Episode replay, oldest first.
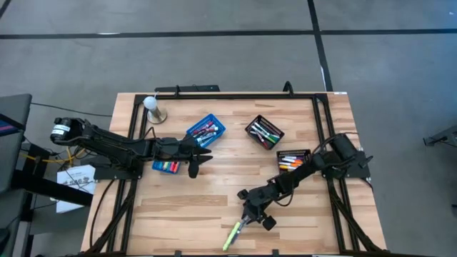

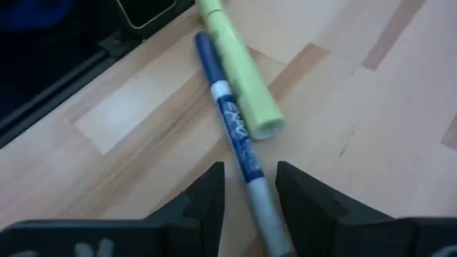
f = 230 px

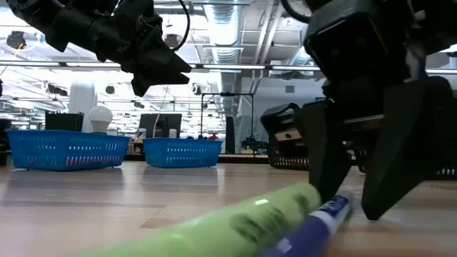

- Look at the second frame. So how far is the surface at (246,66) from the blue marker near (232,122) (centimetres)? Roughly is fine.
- 3 centimetres
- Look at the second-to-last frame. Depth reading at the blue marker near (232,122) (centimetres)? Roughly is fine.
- 11 centimetres
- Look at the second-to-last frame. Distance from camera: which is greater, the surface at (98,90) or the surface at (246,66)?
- the surface at (98,90)
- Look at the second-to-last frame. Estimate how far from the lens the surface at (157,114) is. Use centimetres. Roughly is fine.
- 13 centimetres
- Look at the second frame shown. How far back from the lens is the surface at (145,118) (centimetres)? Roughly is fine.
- 13 centimetres
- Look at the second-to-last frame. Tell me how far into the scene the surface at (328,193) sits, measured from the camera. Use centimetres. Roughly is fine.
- 7 centimetres
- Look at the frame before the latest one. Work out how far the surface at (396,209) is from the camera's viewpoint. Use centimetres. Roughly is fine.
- 9 centimetres
